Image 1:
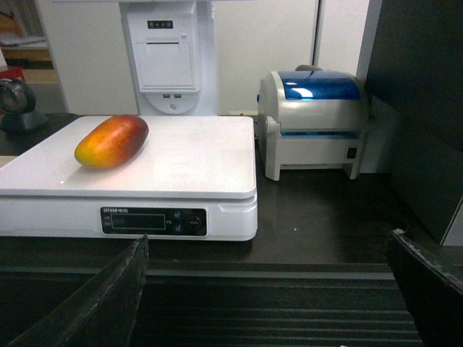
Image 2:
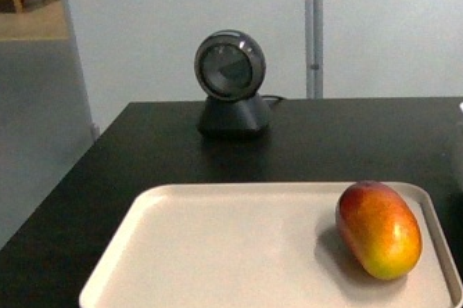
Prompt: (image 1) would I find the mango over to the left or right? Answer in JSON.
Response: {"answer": "left"}

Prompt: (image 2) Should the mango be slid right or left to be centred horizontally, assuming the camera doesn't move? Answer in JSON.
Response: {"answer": "left"}

